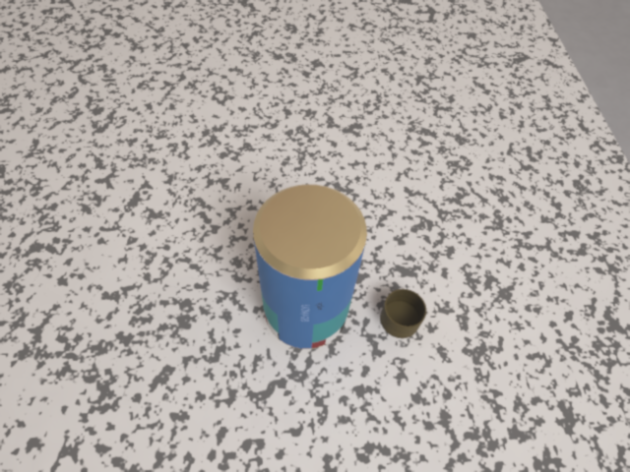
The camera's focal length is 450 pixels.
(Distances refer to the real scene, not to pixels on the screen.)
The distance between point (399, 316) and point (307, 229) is 14.1 centimetres.
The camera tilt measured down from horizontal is 57 deg.
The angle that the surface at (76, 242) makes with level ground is 0 deg.
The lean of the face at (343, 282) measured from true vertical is 0 deg.
